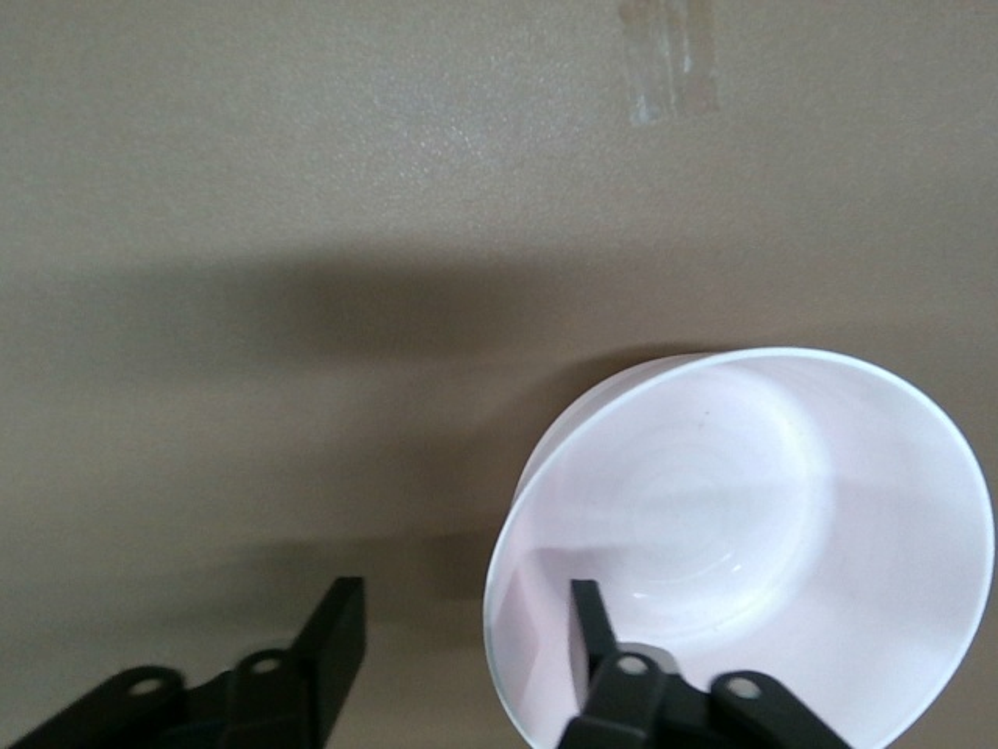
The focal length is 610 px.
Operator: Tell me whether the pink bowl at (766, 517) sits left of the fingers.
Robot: No.
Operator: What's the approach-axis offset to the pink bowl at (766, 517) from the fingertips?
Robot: 0.01 metres.
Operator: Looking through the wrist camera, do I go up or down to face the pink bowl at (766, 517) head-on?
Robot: Up.
